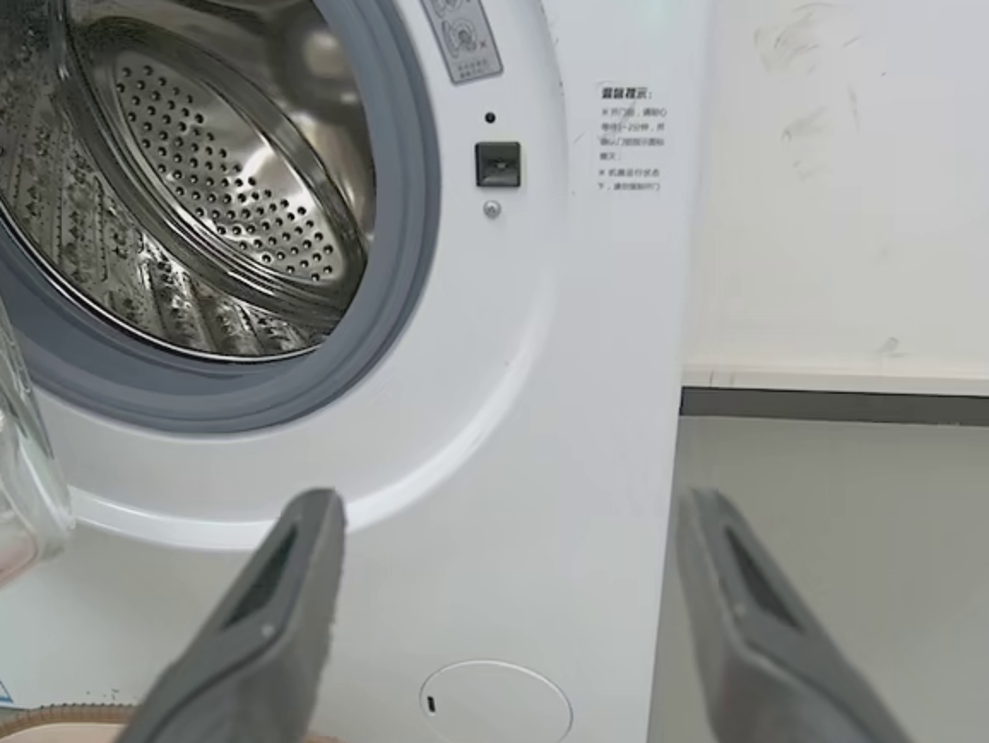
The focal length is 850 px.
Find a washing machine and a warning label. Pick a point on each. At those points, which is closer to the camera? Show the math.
Washing machine: pixel (313, 79), depth ~ 78.0 cm
Warning label: pixel (632, 113), depth ~ 38.3 cm
Depths: 38.3 < 78.0
Answer: warning label
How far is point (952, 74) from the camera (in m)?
0.881
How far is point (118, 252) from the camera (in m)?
0.799
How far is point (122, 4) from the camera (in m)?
0.767
